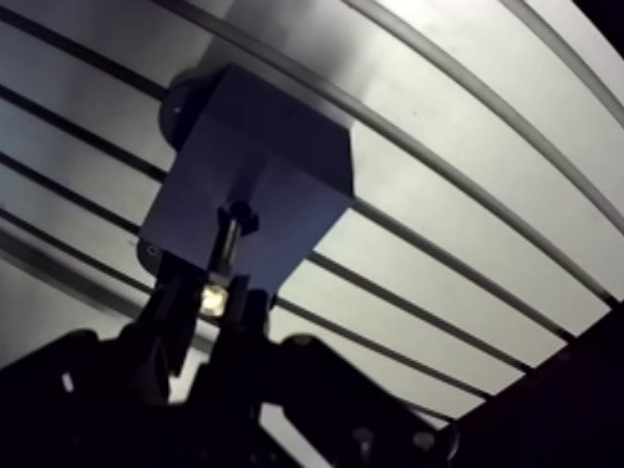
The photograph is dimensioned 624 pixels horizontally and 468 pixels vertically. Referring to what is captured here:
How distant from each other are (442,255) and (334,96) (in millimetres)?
134

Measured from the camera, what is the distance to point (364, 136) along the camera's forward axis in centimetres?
26.0

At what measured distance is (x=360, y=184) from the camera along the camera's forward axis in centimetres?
27.9

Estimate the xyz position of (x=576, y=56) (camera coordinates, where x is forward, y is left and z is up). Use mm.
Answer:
(225, -149, 100)

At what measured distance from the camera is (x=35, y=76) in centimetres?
23.9

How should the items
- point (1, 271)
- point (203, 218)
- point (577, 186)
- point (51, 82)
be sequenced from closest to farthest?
point (203, 218)
point (51, 82)
point (577, 186)
point (1, 271)

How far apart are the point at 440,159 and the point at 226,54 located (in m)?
0.137

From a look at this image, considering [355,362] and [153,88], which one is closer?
[153,88]

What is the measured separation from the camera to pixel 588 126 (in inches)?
9.63

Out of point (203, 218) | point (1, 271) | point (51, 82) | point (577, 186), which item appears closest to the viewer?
point (203, 218)

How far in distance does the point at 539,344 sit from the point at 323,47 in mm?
295

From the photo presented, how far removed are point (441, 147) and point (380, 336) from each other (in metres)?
0.163

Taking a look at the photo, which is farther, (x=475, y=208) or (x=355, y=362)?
(x=355, y=362)

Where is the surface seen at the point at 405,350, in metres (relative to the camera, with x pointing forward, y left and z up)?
(0.370, -0.075, -0.093)

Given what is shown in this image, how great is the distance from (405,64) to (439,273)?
0.148 m

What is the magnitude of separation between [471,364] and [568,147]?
20.6 cm

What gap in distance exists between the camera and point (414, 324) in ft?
1.154

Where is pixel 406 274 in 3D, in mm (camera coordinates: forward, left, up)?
(320, -64, -27)

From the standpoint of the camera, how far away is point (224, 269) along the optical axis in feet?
0.586

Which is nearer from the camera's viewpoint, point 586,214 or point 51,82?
point 51,82

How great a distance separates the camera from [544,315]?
13.40 inches

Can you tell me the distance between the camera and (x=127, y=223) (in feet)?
1.017

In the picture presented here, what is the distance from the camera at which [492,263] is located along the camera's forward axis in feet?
1.020
